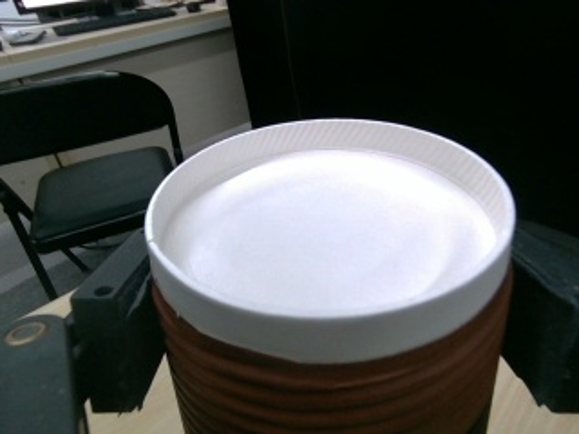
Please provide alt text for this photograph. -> A round container with a white top and a ridged brown body stands between two dark gripper fingers.
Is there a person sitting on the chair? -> No, the chair is unoccupied.
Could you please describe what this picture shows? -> The picture shows a cylindrical container with a white top and a brown ridged side between the dark jaws of a gripper, with a black chair and a desk in the background.
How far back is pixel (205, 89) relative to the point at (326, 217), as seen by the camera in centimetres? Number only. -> 149.4
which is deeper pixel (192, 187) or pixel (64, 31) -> pixel (64, 31)
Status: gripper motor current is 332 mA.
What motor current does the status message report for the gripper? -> The reported gripper motor current is 332 mA.
